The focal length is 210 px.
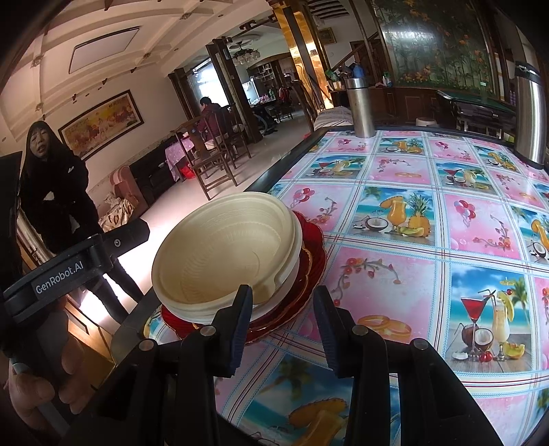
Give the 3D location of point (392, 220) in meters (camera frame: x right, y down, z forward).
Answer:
(0.157, -0.021, 0.265)

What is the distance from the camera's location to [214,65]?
3038 millimetres

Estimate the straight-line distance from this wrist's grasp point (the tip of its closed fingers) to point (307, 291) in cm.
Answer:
5.8

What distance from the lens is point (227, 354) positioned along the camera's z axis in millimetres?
67

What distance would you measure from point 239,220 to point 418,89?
3.280 meters

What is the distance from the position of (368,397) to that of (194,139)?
2482mm

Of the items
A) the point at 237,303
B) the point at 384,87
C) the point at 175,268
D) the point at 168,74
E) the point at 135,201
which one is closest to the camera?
the point at 237,303

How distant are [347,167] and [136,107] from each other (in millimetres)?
5062

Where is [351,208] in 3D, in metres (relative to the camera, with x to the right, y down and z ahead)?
(0.111, -0.041, 0.312)

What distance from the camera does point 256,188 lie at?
18.27 inches

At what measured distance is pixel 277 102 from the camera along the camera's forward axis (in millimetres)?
4948

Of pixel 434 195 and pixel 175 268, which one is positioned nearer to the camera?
pixel 175 268

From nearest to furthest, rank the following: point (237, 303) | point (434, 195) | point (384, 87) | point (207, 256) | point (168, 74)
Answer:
point (237, 303), point (207, 256), point (434, 195), point (384, 87), point (168, 74)

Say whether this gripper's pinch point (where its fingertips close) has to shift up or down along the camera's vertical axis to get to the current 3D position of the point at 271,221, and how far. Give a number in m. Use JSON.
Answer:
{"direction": "up", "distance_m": 0.051}

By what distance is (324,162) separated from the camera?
46.8cm

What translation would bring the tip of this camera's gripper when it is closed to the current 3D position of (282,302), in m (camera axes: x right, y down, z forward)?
(0.001, 0.020, 0.044)

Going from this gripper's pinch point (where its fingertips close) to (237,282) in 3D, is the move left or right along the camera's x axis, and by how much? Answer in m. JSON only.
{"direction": "left", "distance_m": 0.042}

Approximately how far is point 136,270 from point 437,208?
7.886ft

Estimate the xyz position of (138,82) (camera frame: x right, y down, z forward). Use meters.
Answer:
(-3.200, -3.460, 2.982)

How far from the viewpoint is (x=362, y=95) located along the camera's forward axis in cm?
46.2

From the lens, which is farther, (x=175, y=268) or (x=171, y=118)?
(x=171, y=118)

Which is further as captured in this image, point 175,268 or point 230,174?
point 230,174

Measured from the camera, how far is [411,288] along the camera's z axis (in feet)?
0.603

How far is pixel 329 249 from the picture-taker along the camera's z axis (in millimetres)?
263

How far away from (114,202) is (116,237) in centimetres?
426.6

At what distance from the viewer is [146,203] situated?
317.8 centimetres

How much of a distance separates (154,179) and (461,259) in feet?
13.938
